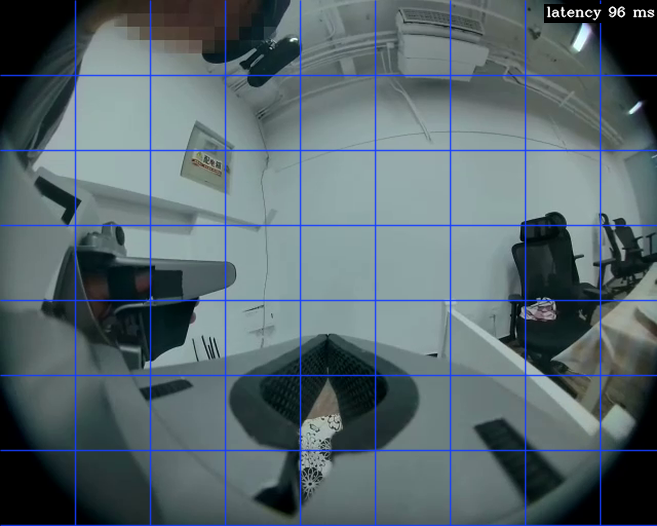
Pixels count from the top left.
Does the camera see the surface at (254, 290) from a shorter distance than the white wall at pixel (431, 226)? no
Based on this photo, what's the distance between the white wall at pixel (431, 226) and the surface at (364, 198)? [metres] 0.59 meters
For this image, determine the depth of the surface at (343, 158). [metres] 1.28 meters
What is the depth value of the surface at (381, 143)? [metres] 1.18 meters
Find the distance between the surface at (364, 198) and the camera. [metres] 1.24 meters
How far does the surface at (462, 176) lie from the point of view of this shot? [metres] 0.99 meters
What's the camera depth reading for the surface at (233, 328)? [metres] 1.04 meters
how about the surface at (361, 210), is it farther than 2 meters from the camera no
